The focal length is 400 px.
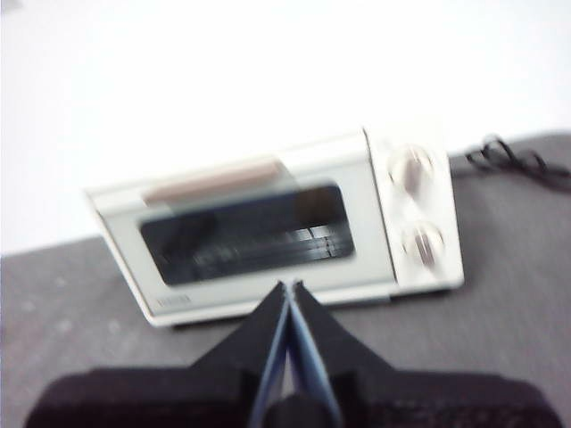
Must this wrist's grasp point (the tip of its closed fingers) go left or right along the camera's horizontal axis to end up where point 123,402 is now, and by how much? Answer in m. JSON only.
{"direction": "left", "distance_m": 0.022}

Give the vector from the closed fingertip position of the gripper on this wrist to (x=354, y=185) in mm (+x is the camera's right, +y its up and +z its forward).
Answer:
(59, 52, 247)

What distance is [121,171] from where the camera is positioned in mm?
843

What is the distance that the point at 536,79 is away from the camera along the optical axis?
727 millimetres

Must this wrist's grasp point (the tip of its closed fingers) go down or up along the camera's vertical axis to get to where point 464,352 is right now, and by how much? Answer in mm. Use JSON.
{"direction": "down", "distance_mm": 100}

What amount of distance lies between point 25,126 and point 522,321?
0.908 m

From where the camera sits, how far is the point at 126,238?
443 mm

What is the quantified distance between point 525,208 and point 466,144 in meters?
0.269

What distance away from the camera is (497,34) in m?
0.693

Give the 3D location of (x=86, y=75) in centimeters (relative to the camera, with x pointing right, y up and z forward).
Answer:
(-38.7, 25.7, 75.7)

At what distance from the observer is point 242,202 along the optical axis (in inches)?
15.98

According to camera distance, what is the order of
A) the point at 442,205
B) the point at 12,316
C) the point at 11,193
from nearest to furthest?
1. the point at 442,205
2. the point at 12,316
3. the point at 11,193

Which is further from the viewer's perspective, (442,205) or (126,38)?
(126,38)

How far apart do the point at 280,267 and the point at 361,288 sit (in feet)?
0.296

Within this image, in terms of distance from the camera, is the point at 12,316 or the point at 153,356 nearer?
the point at 153,356

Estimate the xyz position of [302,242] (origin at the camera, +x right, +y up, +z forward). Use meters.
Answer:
(0.010, -0.032, 0.419)

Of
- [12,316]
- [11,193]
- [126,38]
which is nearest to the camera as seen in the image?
[12,316]

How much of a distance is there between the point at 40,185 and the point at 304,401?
95.4 cm

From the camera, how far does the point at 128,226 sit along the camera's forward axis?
17.14 inches

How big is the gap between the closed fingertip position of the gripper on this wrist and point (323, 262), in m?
0.296

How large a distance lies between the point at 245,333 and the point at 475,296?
39.4 centimetres

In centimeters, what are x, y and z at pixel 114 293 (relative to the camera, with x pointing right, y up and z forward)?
(-28.3, -12.9, 64.1)

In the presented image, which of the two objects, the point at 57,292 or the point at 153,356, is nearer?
the point at 153,356

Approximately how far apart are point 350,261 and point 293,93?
43.8 centimetres

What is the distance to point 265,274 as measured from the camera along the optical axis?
0.443 m

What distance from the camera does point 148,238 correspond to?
44.0cm

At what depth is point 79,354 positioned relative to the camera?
515mm
